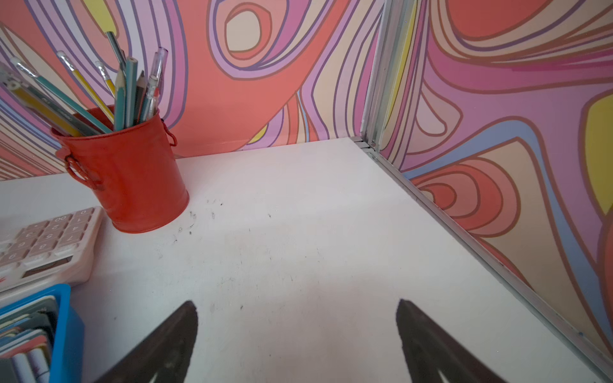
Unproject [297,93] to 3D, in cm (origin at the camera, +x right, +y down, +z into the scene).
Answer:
(0.6, -18.0, 41.9)

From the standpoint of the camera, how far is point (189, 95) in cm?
37.8

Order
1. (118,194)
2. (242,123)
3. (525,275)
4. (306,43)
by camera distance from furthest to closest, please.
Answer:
(242,123), (306,43), (525,275), (118,194)

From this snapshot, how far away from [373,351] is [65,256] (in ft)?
0.93

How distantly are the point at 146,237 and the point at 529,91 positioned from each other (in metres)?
0.45

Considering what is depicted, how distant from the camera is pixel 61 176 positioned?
0.35 m

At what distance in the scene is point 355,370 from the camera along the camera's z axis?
157 millimetres

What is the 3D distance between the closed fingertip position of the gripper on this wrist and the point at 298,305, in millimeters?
108

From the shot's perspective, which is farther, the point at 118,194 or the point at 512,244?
the point at 512,244

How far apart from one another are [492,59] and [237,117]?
1.254ft

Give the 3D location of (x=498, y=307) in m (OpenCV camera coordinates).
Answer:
(0.183, 0.097, 0.190)

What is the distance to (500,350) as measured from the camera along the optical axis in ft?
0.55

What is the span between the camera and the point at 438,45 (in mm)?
320

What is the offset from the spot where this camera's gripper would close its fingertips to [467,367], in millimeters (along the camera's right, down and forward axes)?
(49, -5, -35)

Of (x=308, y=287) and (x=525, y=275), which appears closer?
(x=308, y=287)

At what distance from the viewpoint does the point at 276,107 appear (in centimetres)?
42.4

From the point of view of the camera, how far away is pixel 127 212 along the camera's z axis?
235 millimetres

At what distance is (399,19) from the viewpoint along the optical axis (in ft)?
1.20

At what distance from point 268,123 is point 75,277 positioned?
0.35 meters

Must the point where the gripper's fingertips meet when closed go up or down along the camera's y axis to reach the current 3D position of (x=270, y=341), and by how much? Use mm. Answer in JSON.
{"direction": "down", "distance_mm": 62}

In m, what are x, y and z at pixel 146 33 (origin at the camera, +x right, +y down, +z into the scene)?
(-0.223, -0.224, 0.324)

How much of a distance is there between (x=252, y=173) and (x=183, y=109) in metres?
0.17

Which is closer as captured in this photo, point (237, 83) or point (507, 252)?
point (507, 252)

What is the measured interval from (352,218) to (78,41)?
456 millimetres

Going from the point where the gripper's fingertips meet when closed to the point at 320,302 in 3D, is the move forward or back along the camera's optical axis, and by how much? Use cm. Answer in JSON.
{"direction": "forward", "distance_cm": 10.0}

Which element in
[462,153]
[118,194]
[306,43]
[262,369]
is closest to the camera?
[262,369]

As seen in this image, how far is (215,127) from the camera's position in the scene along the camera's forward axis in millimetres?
415
